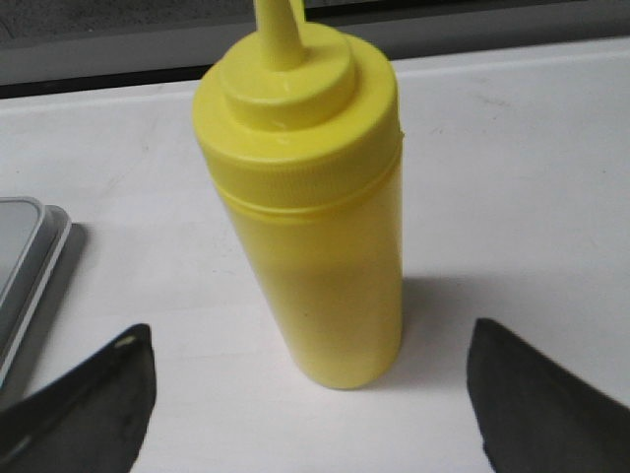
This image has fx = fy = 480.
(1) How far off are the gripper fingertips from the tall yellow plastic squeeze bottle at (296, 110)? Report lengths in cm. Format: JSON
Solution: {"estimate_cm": 6.3}
